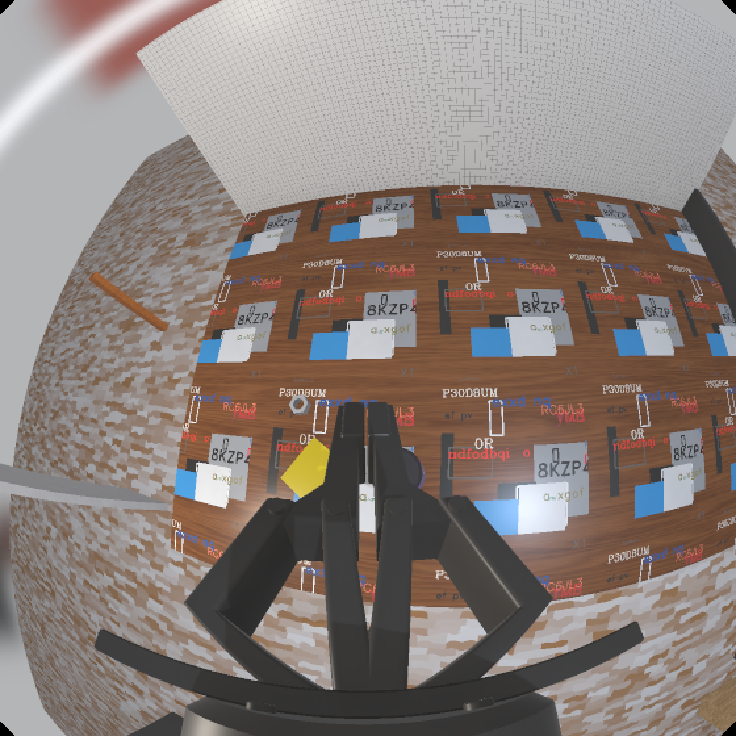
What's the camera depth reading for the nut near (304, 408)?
About 544 mm.

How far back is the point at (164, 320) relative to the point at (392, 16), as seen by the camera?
About 1550 mm.

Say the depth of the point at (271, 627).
About 1056 mm.

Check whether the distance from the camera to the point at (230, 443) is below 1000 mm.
Yes.

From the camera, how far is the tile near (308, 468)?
About 518 mm.

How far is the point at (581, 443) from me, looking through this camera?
About 436 mm.

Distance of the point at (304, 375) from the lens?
About 587 mm.

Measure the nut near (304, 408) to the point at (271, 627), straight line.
About 1264 mm.

